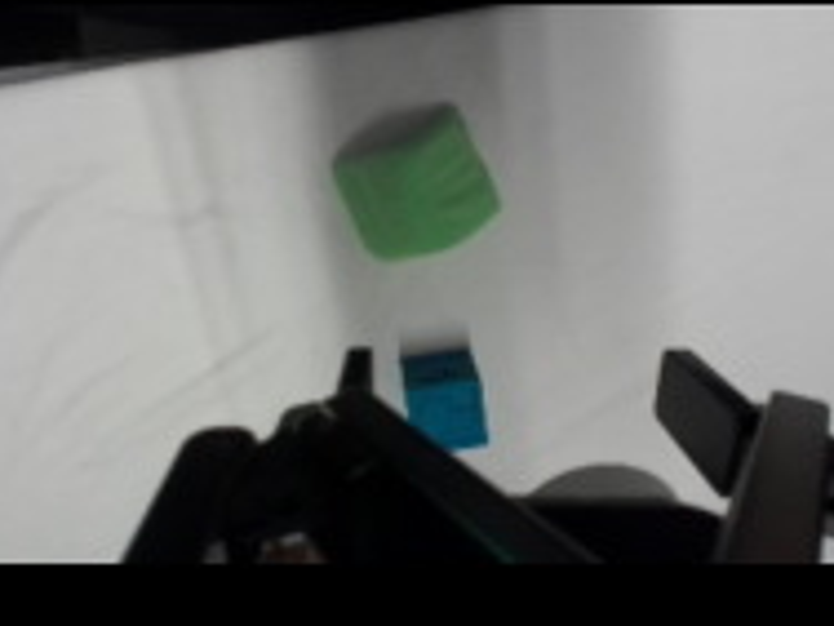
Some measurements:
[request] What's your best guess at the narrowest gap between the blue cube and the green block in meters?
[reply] 0.082 meters.
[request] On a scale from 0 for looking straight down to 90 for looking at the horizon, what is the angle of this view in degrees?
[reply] 19°.
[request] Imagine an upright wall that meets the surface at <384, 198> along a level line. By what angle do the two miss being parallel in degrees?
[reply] 55°.
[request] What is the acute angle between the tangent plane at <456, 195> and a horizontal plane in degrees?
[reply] 33°.
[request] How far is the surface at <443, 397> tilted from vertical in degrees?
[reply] 88°.
